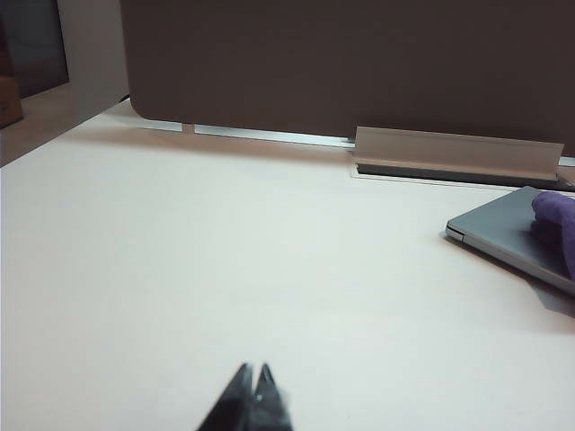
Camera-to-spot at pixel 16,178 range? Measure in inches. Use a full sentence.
The z-distance from the camera to the spot at pixel 16,178 is 22.6 inches.
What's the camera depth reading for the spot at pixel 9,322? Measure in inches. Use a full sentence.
In camera coordinates, the spot at pixel 9,322 has a depth of 12.9 inches.
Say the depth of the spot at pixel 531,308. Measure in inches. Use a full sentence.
From the lens, the spot at pixel 531,308 is about 15.5 inches away.
